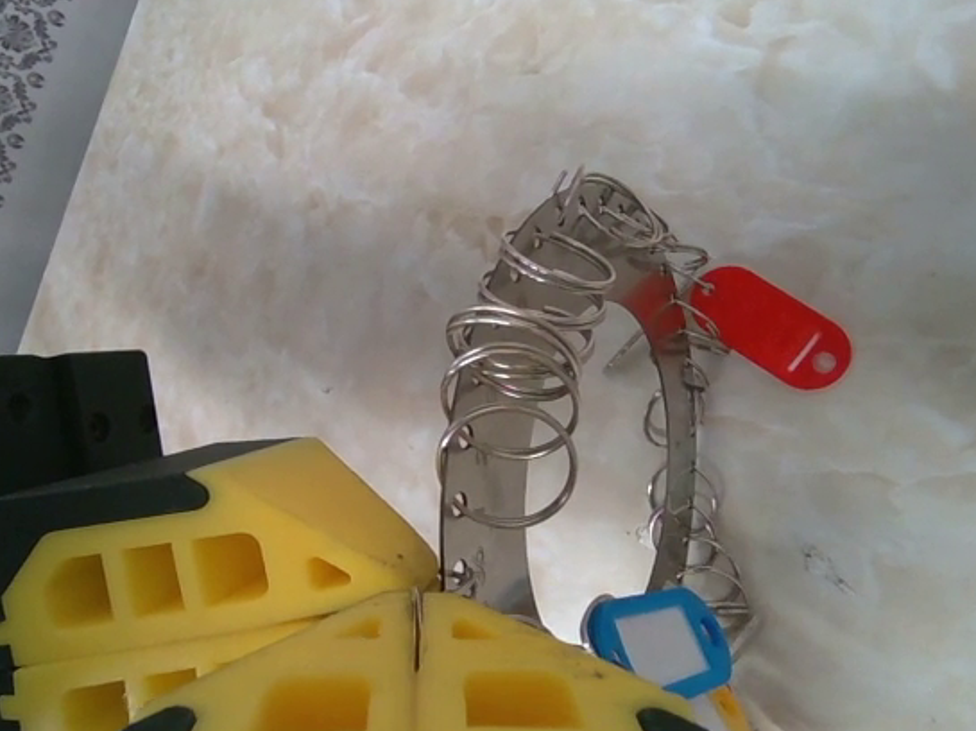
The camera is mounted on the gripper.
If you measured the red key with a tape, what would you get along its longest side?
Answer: 4.8 cm.
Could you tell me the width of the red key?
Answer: 2.2 cm.
